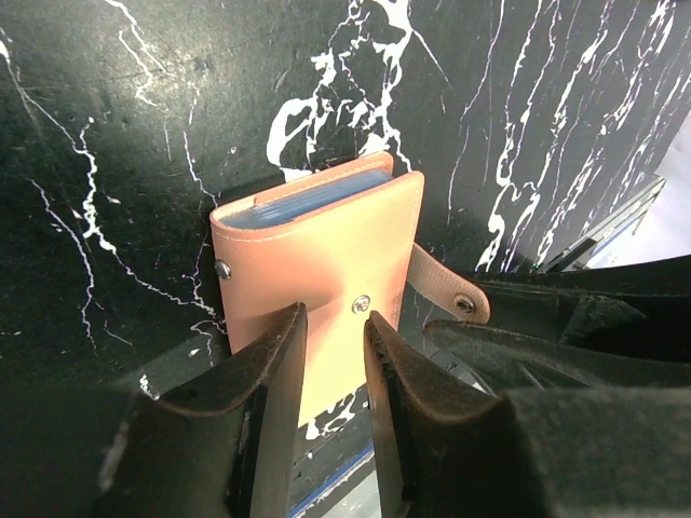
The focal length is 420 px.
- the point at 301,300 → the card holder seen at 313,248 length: 21 mm
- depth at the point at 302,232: 122 mm
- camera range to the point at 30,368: 109 mm
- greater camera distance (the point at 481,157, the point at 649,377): The point at 481,157
